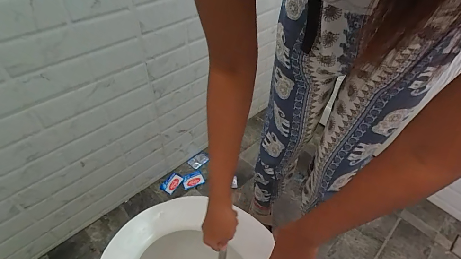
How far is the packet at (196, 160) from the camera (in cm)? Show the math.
Endpoints: (190, 166), (207, 154)
Real size ≈ 9.4 cm
Size in pixels = sqrt((207 - 190)^2 + (166 - 154)^2) = 21 px
Focal length ≈ 260 px
Depth = focal length * real size / size in pixels = 260 * 9.4 / 21 = 116.4 cm
